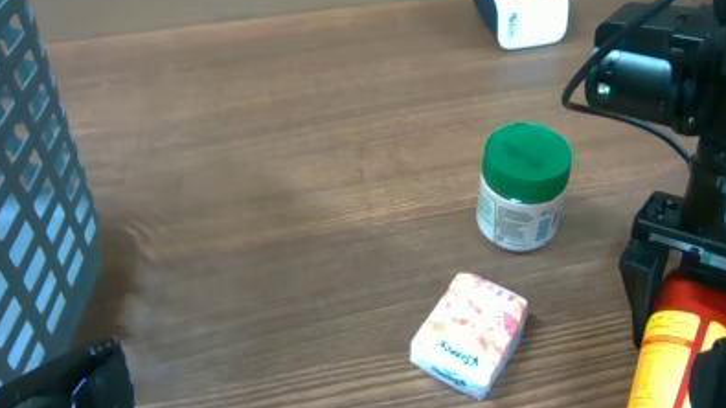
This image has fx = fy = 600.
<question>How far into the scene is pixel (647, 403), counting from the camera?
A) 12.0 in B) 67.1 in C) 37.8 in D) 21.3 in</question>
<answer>A)</answer>
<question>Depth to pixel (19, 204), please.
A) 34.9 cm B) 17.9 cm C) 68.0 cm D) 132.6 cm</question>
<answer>A)</answer>
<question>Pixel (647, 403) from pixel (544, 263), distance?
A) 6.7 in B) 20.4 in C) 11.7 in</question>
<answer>A)</answer>
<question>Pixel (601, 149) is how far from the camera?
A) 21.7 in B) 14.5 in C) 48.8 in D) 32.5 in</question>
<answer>A)</answer>
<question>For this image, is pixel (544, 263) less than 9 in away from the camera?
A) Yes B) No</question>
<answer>B)</answer>
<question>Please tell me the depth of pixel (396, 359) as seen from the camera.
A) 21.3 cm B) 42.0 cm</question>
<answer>B)</answer>
